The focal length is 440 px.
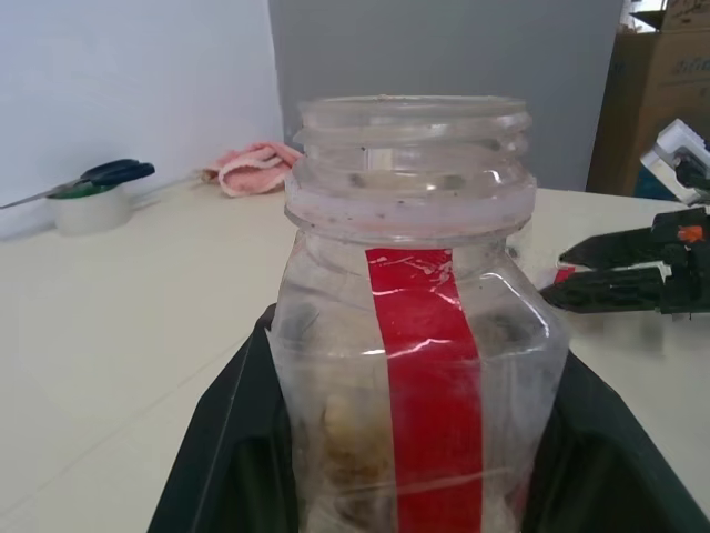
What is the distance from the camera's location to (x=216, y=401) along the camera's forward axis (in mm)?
64

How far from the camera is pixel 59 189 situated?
529mm

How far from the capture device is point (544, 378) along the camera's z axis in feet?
0.20

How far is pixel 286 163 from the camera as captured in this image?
25.94 inches

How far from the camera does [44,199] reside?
533 mm

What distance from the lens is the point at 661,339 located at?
0.28 metres

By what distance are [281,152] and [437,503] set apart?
638mm

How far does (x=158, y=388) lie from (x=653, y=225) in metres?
0.33

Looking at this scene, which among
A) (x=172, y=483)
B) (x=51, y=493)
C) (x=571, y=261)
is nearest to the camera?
(x=172, y=483)

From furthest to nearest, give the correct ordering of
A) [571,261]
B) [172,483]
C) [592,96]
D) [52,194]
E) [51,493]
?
1. [592,96]
2. [52,194]
3. [571,261]
4. [51,493]
5. [172,483]

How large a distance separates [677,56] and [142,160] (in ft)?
3.39

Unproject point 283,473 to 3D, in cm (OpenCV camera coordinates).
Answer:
(-1.0, 3.0, 6.3)

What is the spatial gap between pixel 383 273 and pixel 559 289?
0.26 metres

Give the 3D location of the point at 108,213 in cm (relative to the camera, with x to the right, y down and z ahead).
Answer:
(-29.9, -6.7, 52.8)

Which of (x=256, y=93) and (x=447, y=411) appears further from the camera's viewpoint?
(x=256, y=93)

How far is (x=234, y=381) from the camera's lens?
0.07 m

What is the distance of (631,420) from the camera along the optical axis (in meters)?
0.06

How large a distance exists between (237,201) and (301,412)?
0.58 meters

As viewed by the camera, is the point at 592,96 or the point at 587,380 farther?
the point at 592,96

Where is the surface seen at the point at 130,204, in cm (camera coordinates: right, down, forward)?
(-31.7, -9.1, 61.5)

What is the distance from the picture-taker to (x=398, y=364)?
0.191ft

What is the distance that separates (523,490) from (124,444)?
237 millimetres

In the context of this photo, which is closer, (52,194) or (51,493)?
(51,493)
